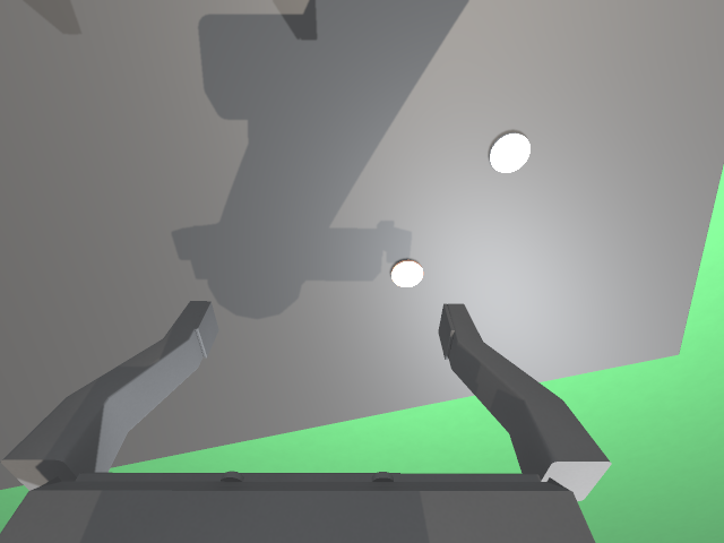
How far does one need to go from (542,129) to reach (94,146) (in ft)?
0.849

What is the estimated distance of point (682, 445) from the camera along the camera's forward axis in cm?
196.7

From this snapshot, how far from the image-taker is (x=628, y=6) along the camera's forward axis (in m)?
0.182

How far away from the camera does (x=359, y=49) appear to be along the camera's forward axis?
0.628 feet

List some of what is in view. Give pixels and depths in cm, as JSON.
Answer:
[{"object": "coin", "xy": [406, 273], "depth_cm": 26.9}]

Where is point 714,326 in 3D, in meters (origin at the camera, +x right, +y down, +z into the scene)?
(1.394, 0.217, 1.485)

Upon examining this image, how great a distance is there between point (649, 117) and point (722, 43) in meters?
0.041

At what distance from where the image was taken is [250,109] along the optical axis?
20.7cm

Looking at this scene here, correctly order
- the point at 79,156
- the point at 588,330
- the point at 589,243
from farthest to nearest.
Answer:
1. the point at 588,330
2. the point at 589,243
3. the point at 79,156

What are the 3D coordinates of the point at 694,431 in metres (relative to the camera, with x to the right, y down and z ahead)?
(1.679, 0.810, 1.898)

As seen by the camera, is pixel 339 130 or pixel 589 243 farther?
pixel 589 243

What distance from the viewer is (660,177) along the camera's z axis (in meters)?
0.231

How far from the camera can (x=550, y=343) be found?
31.3 cm

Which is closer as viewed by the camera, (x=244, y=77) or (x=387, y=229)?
(x=244, y=77)

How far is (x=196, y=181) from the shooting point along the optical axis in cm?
23.1

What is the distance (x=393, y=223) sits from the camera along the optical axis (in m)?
0.248

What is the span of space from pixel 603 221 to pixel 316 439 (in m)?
1.923

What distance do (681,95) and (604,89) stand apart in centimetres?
4.3
